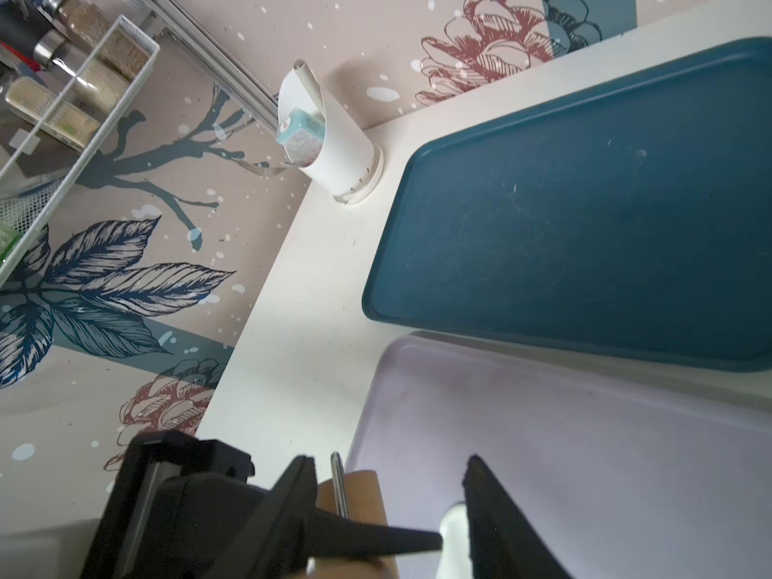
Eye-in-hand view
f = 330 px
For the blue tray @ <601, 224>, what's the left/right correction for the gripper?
For the blue tray @ <601, 224>: 0.190 m right.
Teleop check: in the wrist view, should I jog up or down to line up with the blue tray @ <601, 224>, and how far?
Approximately 0.004 m up.
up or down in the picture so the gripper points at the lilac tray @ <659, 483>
Nudge it down.
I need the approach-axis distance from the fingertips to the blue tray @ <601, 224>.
I'd say 0.222 m.
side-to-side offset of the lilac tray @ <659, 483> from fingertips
Approximately 0.172 m right.
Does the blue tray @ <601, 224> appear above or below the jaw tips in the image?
The blue tray @ <601, 224> appears above the jaw tips in the image.
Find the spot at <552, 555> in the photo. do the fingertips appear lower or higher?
In the photo, the fingertips appear higher than the spot at <552, 555>.
